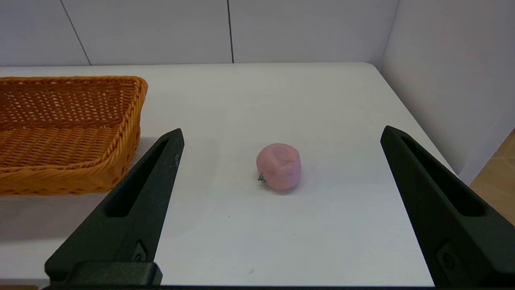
required jaw opening for the peach: 0.063 m
closer to viewer the basket vs the peach: the peach
